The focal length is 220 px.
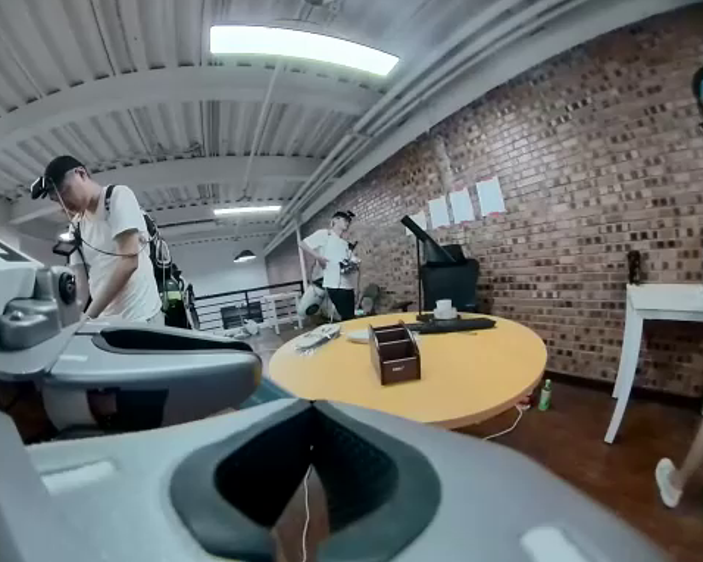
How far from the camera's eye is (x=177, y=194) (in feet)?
10.92

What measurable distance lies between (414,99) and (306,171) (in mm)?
2017

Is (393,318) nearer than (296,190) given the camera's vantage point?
Yes

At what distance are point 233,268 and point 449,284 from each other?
16.109ft

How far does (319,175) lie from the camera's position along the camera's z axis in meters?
3.36

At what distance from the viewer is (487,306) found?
6.493 feet

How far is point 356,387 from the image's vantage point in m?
0.53

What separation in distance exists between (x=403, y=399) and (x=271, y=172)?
3.51 m

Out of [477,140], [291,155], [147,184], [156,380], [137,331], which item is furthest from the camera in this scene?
[291,155]

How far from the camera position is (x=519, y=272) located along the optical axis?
5.552 feet

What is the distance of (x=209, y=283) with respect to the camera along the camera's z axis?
15.404ft

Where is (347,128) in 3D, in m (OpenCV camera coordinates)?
(0.009, -2.140, 2.811)

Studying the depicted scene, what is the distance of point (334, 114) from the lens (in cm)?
243.9

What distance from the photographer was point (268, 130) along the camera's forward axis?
2.46 m

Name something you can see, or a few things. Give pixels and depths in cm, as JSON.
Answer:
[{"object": "wooden organiser", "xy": [393, 352], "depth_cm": 58.4}]

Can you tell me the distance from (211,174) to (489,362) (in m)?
3.63

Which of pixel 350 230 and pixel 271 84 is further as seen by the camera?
pixel 350 230

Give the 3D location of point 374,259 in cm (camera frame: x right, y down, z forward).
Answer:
(33.8, -31.4, 329.3)
